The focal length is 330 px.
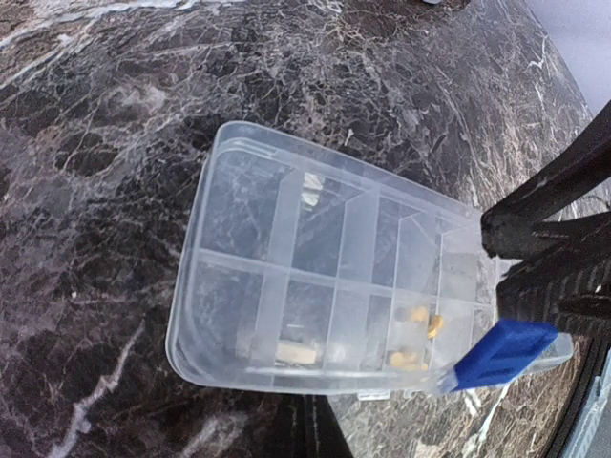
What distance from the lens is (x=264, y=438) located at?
3.53 inches

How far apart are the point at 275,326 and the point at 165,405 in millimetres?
41

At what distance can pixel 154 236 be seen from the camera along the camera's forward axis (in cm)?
8.9

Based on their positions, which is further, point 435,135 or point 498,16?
point 498,16

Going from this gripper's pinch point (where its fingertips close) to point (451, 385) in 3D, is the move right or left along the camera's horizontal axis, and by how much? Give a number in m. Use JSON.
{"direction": "right", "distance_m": 0.029}

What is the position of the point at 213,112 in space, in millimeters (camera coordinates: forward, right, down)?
(102, -28, -39)

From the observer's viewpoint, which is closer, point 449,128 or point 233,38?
point 233,38

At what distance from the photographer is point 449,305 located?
126 millimetres

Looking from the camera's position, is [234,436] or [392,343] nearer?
[234,436]

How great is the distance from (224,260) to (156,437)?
0.192ft

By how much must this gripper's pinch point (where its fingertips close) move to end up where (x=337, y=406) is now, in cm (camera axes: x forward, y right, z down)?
(0.9, 1.1, 0.7)

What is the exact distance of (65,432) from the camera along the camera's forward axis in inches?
2.60

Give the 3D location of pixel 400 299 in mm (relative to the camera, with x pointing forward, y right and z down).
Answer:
(116, 38, 26)

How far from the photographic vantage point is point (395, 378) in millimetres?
110

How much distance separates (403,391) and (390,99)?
124 millimetres

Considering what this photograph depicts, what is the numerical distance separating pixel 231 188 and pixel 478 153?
0.137 m

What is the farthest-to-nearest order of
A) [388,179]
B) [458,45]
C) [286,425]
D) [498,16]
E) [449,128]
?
[498,16]
[458,45]
[449,128]
[388,179]
[286,425]

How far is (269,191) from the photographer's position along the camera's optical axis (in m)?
0.104

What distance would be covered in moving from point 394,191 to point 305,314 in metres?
0.061

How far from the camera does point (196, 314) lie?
0.289 feet

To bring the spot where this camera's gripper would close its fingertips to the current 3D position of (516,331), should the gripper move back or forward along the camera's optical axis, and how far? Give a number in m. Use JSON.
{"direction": "back", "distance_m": 0.042}

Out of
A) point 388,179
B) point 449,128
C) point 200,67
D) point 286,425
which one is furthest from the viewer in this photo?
point 449,128

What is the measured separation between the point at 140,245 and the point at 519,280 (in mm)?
100

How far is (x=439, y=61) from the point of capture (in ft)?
0.529

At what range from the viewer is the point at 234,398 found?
0.291 ft

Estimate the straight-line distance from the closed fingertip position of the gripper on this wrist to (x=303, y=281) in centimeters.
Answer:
3.9

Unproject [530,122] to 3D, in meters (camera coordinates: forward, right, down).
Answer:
(0.200, 0.181, -0.083)
